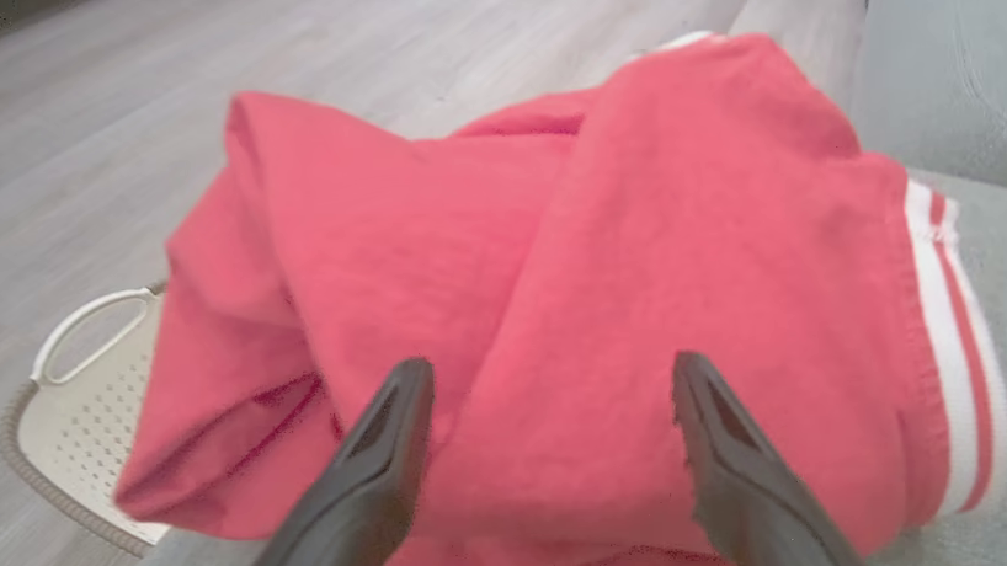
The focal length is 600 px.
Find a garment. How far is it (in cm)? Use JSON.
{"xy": [656, 217], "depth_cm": 12.8}
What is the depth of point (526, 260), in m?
0.12
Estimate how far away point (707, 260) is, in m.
0.13
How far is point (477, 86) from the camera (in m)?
1.15
